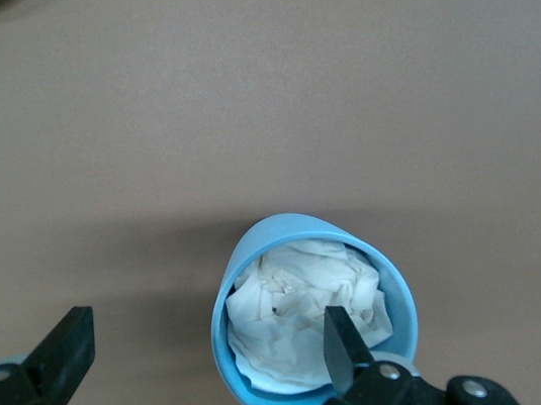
In the wrist view, how should the gripper be shifted to sit in line with the light blue cup?
(A) right 0.014 meters / down 0.024 meters
(B) right 0.014 meters / up 0.024 meters
B

i need the depth for the light blue cup
(A) 0.105 meters
(B) 0.167 meters
(C) 0.065 meters
B

